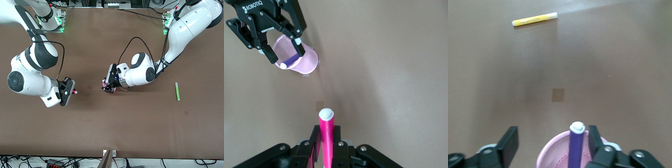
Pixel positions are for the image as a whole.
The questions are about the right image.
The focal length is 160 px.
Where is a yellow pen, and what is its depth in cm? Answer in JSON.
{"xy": [534, 19], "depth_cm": 47.0}
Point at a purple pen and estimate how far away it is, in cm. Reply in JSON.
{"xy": [576, 148], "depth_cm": 16.3}
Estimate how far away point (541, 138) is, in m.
0.271
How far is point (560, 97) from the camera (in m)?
0.317
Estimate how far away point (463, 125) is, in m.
0.293
